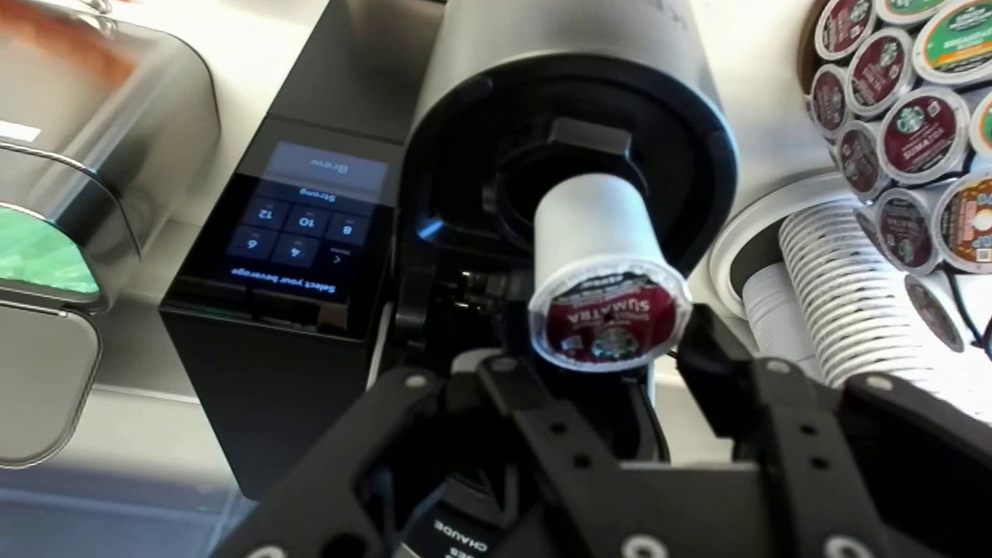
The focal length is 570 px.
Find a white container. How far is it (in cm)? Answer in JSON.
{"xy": [611, 303], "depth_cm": 15.6}
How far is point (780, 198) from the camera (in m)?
0.55
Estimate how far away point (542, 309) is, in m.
0.16
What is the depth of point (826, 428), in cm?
9.7
